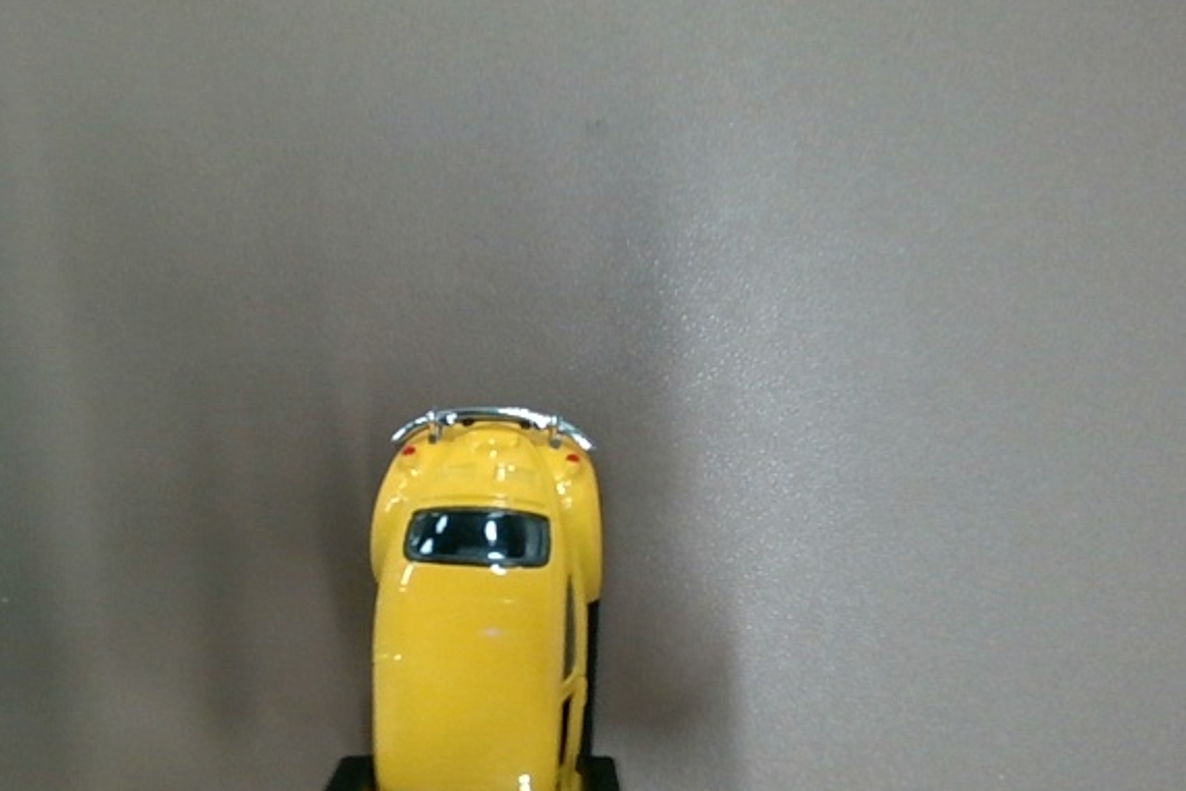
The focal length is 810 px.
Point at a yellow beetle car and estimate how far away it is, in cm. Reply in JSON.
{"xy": [487, 513], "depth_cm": 14.1}
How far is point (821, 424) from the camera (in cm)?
16.7
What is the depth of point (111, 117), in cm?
16.9
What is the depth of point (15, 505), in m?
0.180
